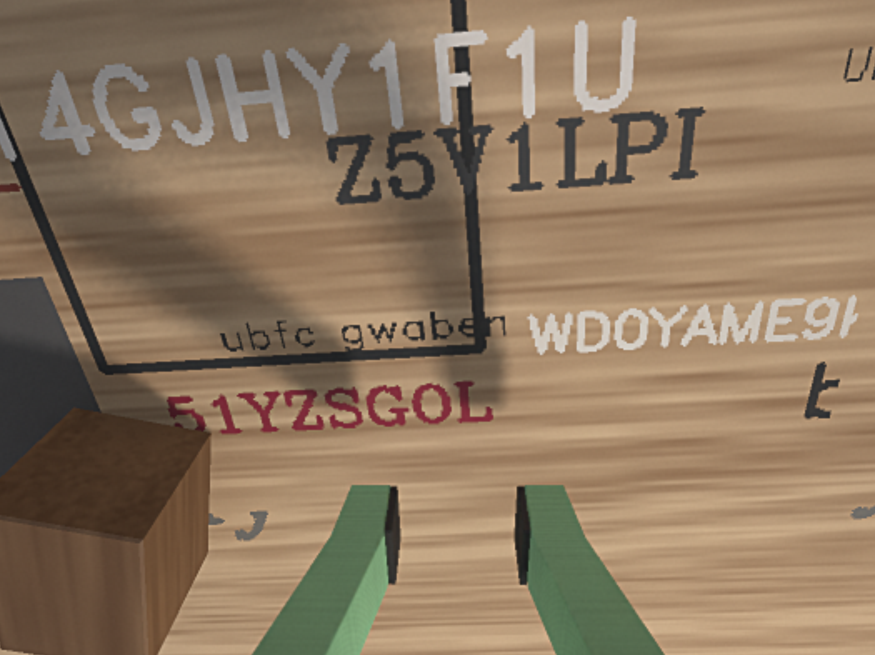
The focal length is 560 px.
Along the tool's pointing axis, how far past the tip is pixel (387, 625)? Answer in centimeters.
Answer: 3.1 cm from the fingertips.
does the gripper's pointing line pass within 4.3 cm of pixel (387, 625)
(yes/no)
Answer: No
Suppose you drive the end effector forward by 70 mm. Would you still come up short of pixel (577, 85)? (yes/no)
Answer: No
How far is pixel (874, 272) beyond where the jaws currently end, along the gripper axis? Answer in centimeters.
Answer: 2.8 cm forward.
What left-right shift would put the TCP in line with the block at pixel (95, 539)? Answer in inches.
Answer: 3.3 in to the left.
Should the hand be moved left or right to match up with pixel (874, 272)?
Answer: The answer is right.
